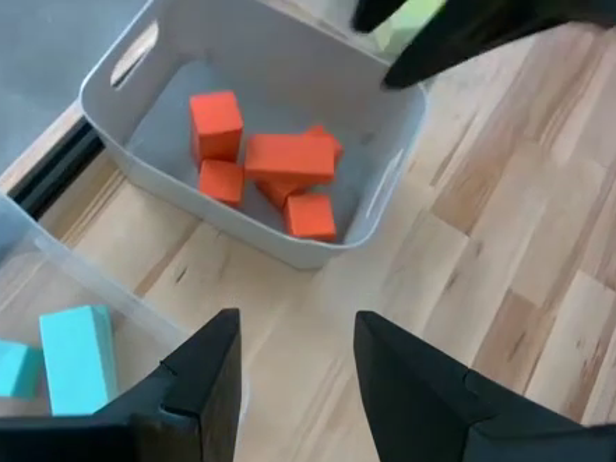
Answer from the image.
Does the orange cube located at (218,126) lie left or right of the jaws? left
Gripper-to-light blue block located at (7,362) alignment offset, please. Roughly is fine. 16 centimeters to the left, 9 centimeters down
For the hand to aim right at the orange cube located at (218,126), up or down according to its camera? up
find the forward offset of the orange cube located at (218,126) from the fingertips along the tool axis
Roughly is fine. 20 centimeters
